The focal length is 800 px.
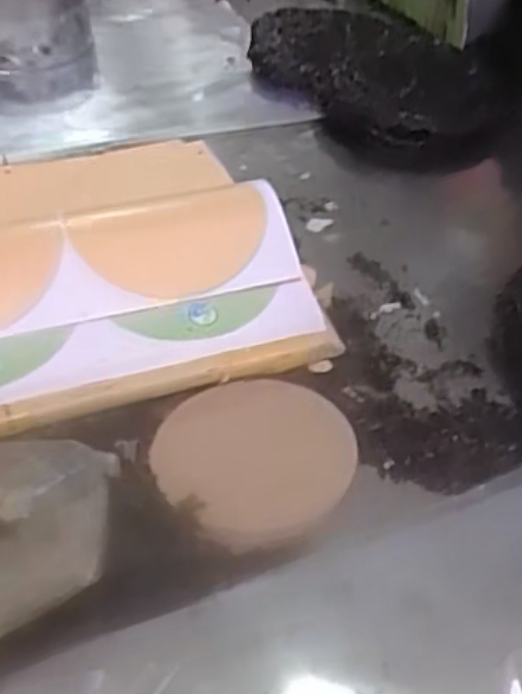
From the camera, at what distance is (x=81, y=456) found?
53.3 centimetres

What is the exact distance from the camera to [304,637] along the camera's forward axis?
455 millimetres

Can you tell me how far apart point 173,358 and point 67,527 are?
0.156 metres

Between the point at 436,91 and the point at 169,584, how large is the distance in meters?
0.679

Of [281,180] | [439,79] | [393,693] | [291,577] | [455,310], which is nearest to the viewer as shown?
[393,693]

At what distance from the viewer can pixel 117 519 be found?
19.53 inches

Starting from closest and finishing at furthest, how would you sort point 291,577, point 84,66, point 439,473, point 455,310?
1. point 291,577
2. point 439,473
3. point 455,310
4. point 84,66

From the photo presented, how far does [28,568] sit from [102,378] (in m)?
0.160

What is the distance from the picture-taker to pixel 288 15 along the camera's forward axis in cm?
108.9

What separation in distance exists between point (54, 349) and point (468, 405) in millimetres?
304

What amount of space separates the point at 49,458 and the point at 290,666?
20.7cm

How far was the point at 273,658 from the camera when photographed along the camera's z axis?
44.7 centimetres

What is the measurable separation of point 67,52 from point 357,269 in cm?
52.3

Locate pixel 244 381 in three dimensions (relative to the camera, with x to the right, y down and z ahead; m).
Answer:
(-0.012, 0.027, 0.601)

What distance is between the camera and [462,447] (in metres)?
0.558

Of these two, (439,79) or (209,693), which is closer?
(209,693)

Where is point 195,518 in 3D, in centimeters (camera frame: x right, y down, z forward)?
(-4.1, 10.9, 51.1)

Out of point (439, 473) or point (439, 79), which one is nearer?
point (439, 473)

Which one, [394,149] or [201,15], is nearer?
[394,149]

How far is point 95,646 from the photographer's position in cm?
44.4

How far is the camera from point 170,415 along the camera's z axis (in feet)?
1.916

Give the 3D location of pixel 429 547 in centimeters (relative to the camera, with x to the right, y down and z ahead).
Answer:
(10.7, 12.8, 49.8)

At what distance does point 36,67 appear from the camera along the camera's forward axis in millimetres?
1037
